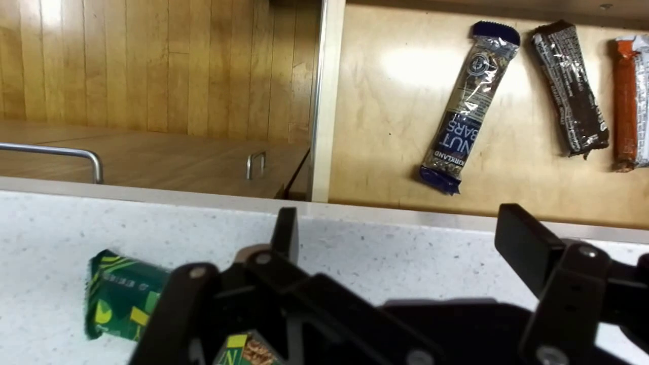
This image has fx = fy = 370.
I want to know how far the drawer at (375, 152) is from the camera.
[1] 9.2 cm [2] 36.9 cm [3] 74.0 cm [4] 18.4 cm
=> 2
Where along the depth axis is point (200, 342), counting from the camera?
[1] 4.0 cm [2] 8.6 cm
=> 2
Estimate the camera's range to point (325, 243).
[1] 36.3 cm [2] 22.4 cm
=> 2
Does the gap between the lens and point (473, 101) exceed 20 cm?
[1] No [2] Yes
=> 2
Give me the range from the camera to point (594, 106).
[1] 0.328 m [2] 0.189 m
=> 1
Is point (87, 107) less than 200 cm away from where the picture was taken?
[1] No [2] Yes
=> 2
